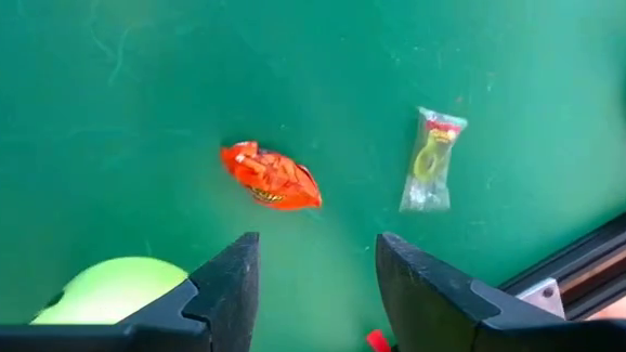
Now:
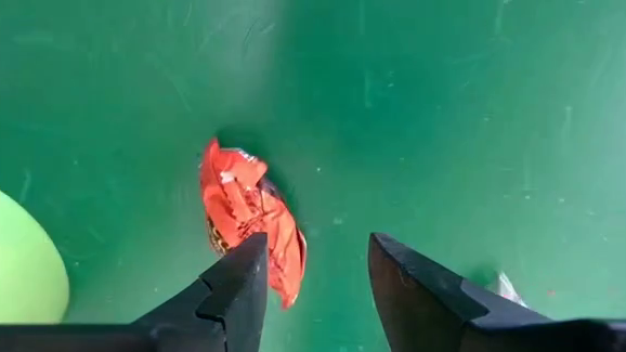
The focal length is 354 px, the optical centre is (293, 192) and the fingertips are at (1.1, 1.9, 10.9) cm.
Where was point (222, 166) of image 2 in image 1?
[234, 155]
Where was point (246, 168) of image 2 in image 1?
[246, 149]
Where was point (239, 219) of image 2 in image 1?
[260, 173]
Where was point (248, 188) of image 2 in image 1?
[254, 156]
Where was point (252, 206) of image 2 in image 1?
[262, 164]
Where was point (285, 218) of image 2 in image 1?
[284, 160]
